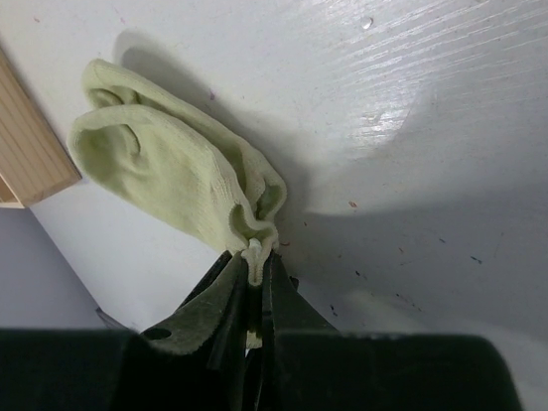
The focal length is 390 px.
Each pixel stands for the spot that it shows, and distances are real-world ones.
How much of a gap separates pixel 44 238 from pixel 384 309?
2.342ft

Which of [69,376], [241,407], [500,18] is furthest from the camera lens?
[241,407]

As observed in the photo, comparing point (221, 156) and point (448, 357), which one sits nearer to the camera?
point (448, 357)

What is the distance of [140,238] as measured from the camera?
0.310 m

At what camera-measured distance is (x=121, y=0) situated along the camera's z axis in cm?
15.5

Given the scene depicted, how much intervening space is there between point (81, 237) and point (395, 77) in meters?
0.464

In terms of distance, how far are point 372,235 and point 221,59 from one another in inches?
3.09

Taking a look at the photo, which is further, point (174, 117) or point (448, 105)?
point (174, 117)

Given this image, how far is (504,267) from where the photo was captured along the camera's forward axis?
0.336 ft

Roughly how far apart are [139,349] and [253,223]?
107 millimetres

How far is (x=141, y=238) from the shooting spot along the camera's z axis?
308 millimetres

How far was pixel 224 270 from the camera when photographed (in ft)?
0.397

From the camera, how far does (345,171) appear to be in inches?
4.83

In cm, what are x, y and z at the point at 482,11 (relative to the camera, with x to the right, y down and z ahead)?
(4.1, -3.8, 7.6)

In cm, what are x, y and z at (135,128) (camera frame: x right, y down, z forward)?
(-6.3, -3.5, 17.8)

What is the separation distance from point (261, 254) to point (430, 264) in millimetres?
56

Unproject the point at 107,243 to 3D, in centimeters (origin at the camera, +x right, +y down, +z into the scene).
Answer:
(-17.0, 3.9, 39.6)

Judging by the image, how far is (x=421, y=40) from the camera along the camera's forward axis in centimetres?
8.6

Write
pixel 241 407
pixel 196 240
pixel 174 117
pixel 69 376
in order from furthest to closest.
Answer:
1. pixel 196 240
2. pixel 174 117
3. pixel 241 407
4. pixel 69 376

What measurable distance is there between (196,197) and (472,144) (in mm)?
120

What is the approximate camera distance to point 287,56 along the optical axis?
114 mm

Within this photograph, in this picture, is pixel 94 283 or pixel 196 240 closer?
pixel 196 240

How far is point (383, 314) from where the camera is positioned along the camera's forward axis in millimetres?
148
